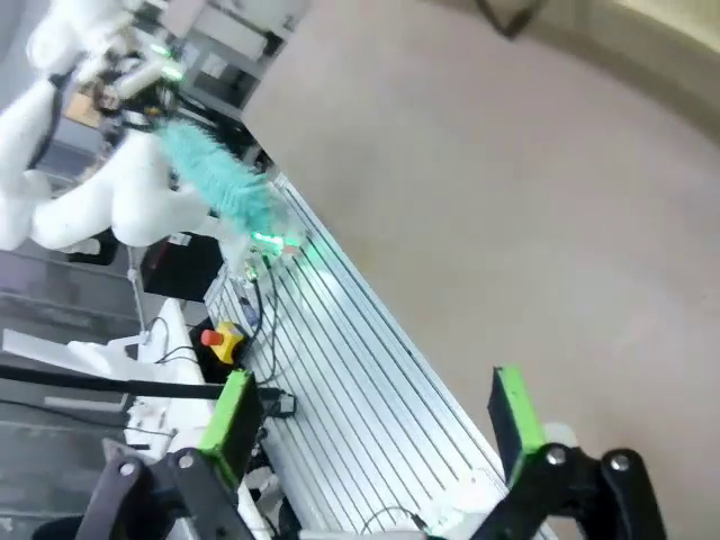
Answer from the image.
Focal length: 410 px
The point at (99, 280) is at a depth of 348.8 cm.
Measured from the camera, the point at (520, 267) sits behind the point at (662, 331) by 12.7 cm.
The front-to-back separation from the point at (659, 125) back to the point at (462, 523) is 22.6 cm.
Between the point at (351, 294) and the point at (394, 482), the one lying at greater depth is the point at (351, 294).
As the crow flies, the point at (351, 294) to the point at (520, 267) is 47.2 cm.
